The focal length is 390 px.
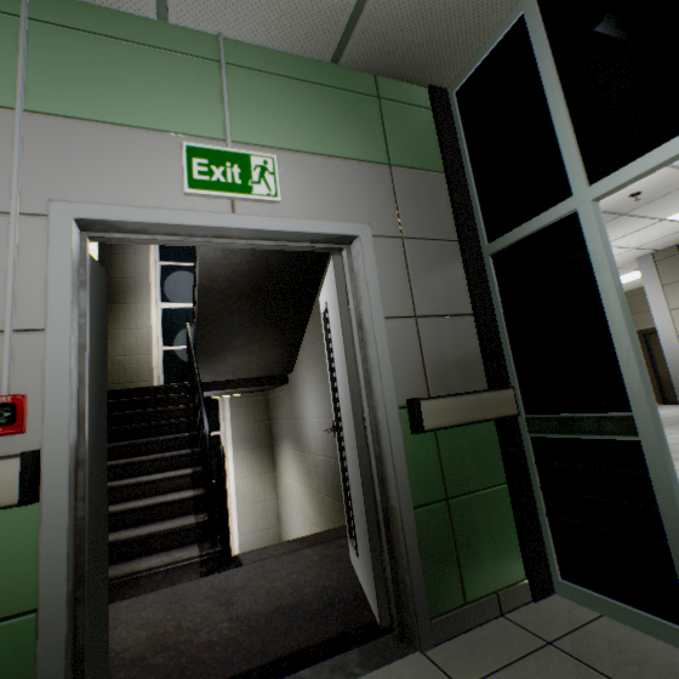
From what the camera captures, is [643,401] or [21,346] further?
[643,401]

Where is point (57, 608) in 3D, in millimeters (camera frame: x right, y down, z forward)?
(-986, 934, 1406)

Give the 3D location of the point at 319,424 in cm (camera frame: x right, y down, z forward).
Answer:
(-27, 114, 533)

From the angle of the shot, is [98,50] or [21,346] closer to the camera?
[21,346]

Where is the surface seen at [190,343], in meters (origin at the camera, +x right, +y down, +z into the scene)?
(-1.99, 0.04, 5.20)

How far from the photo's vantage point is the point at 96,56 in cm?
184

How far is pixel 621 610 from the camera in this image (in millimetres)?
1900

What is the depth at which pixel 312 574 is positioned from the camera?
2888 millimetres

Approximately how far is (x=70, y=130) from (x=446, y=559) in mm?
2758

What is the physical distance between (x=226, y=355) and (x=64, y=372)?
405cm

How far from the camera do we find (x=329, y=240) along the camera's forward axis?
2216mm

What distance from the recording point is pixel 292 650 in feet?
6.64

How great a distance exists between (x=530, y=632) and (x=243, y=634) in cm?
149

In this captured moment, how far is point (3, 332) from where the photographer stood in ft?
4.93

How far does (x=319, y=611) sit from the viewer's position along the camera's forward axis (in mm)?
2360

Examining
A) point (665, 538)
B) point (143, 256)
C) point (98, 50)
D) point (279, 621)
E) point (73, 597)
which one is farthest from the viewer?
point (143, 256)

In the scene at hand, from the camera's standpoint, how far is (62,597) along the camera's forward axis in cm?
142

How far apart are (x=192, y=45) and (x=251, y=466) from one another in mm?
6992

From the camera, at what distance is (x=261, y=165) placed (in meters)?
2.03

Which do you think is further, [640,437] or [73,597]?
[640,437]

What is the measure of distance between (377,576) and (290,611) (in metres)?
0.67

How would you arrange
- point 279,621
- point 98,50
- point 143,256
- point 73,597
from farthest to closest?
point 143,256 > point 279,621 > point 98,50 > point 73,597

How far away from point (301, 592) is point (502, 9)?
3.81m
